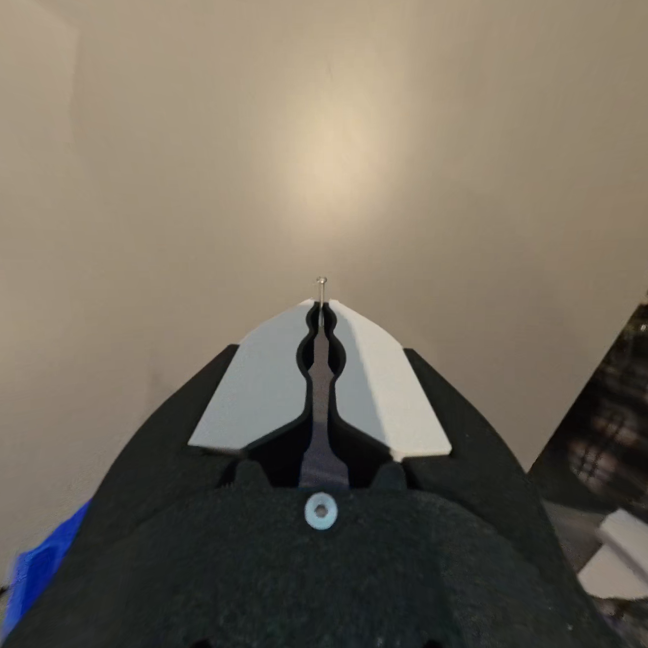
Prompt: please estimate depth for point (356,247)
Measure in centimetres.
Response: 22.5 centimetres

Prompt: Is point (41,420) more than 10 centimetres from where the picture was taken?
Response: yep

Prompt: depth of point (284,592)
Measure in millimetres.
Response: 40 millimetres

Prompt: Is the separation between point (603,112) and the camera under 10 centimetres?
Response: nope

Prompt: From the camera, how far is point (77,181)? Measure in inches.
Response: 8.1 inches

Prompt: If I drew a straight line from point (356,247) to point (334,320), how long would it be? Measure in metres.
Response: 0.127 metres

